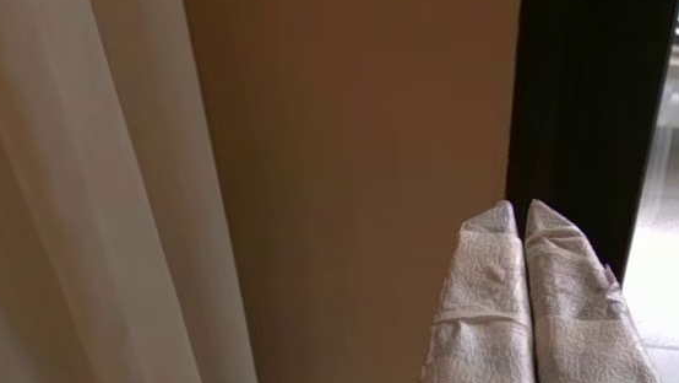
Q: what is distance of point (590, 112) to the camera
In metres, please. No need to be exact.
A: 0.68 m
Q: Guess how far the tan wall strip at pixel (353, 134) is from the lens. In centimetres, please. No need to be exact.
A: 61 cm
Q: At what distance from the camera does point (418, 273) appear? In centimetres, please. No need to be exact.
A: 66 cm
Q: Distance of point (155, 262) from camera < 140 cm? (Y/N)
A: Y
